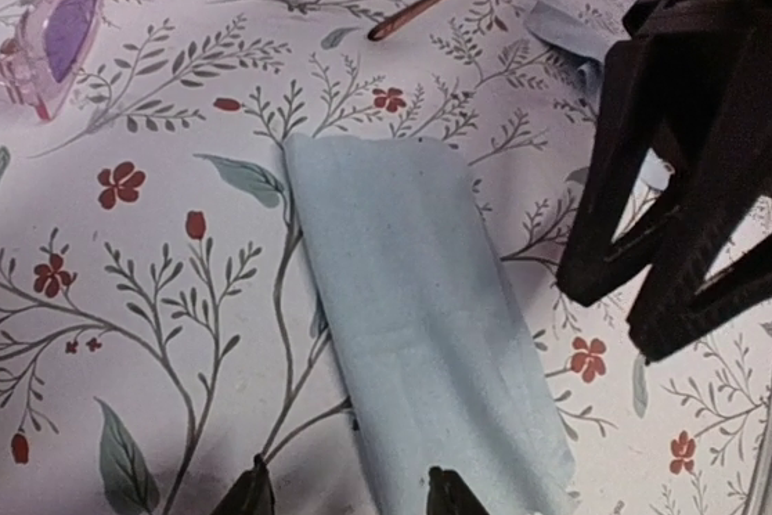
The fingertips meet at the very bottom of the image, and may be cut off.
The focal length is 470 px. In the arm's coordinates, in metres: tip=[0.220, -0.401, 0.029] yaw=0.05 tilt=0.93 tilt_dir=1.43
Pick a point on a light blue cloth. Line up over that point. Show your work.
Light blue cloth: at (417, 330)
Going straight down, the gripper lands at: (328, 487)
Error right in the image ≈ 0.026 m
Error up in the image ≈ 0.046 m
Image right, in the arm's axes = (cos(yaw), sin(yaw)) = (cos(0.05), sin(0.05)) = (0.999, 0.050)
Image up, in the arm's axes = (-sin(yaw), cos(yaw)) = (-0.050, 0.999)
Move = error right × image right + error up × image up = 0.026 × (0.999, 0.050) + 0.046 × (-0.050, 0.999) = (0.024, 0.047) m
Goal = tip + move = (0.220, -0.401) + (0.024, 0.047) = (0.244, -0.354) m
Length of the move = √(0.024² + 0.047²) = 0.053 m
Lined up to begin with (within 0.02 m)? 0.053 ≥ 0.02, so no
